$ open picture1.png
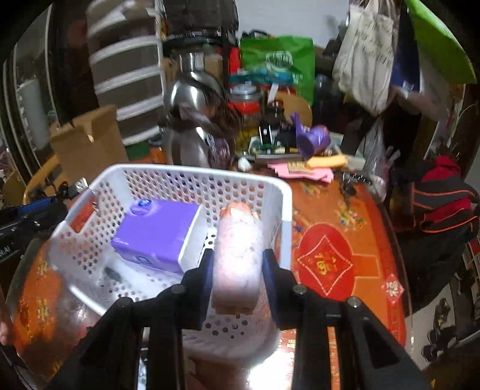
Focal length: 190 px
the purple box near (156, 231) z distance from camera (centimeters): 22.3
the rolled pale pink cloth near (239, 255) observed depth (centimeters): 10.8
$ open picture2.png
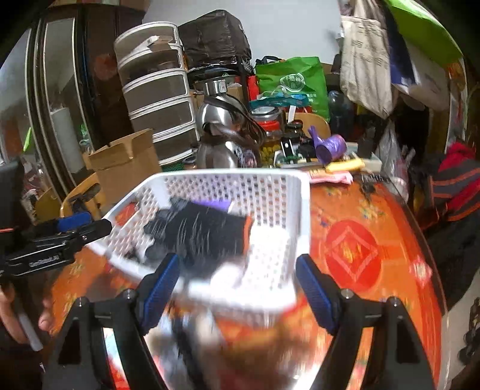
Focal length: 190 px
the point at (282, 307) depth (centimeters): 11.1
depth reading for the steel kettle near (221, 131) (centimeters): 34.9
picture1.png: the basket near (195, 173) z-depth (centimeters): 24.9
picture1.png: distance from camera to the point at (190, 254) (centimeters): 23.3
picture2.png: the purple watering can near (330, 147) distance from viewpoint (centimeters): 44.1
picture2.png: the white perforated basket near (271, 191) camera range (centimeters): 29.2
